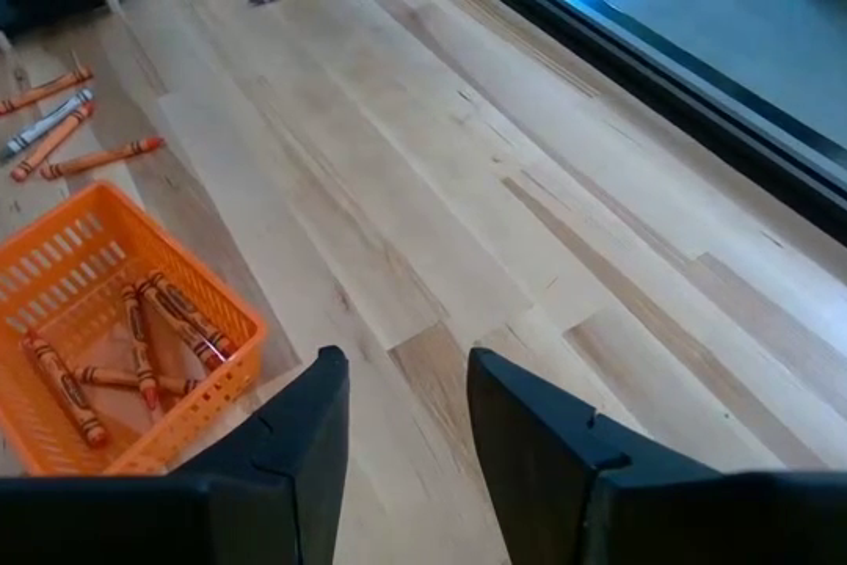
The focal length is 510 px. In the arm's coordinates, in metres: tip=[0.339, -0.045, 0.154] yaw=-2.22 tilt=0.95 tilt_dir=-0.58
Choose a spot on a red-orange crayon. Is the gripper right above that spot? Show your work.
Red-orange crayon: at (66, 127)
Where the gripper would land: (418, 509)
Gap right in the image ≈ -0.268 m
Gap up in the image ≈ 0.282 m
Image right, in the arm's axes = (cos(yaw), sin(yaw)) = (cos(-2.22), sin(-2.22)) = (-0.605, -0.797)
Image up, in the arm's axes = (-sin(yaw), cos(yaw)) = (0.797, -0.605)
Move = gap right · image right + gap up · image up = -0.268 · (-0.605, -0.797) + 0.282 · (0.797, -0.605) = (0.387, 0.043) m
New position = tip + move = (0.339, -0.045) + (0.387, 0.043) = (0.726, -0.002) m
Length of the move = √(0.387² + 0.043²) = 0.389 m
Lined up (within 0.02 m)? 0.389 ≥ 0.02, so no
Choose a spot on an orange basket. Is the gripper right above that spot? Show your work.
Orange basket: at (41, 284)
Where the gripper would land: (418, 509)
Gap right in the image ≈ -0.214 m
Gap up in the image ≈ 0.117 m
Image right, in the arm's axes = (cos(yaw), sin(yaw)) = (cos(-2.22), sin(-2.22)) = (-0.605, -0.797)
Image up, in the arm's axes = (-sin(yaw), cos(yaw)) = (0.797, -0.605)
Move = gap right · image right + gap up · image up = -0.214 · (-0.605, -0.797) + 0.117 · (0.797, -0.605) = (0.223, 0.100) m
New position = tip + move = (0.339, -0.045) + (0.223, 0.100) = (0.562, 0.055) m
Length of the move = √(0.223² + 0.100²) = 0.244 m
Lined up (within 0.02 m)? 0.244 ≥ 0.02, so no
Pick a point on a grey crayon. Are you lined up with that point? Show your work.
Grey crayon: at (35, 132)
Where the gripper would land: (418, 509)
Gap right in the image ≈ -0.290 m
Gap up in the image ≈ 0.275 m
Image right, in the arm's axes = (cos(yaw), sin(yaw)) = (cos(-2.22), sin(-2.22)) = (-0.605, -0.797)
Image up, in the arm's axes = (-sin(yaw), cos(yaw)) = (0.797, -0.605)
Move = gap right · image right + gap up · image up = -0.290 · (-0.605, -0.797) + 0.275 · (0.797, -0.605) = (0.395, 0.065) m
New position = tip + move = (0.339, -0.045) + (0.395, 0.065) = (0.734, 0.020) m
Length of the move = √(0.395² + 0.065²) = 0.400 m
Lined up (within 0.02 m)? 0.400 ≥ 0.02, so no
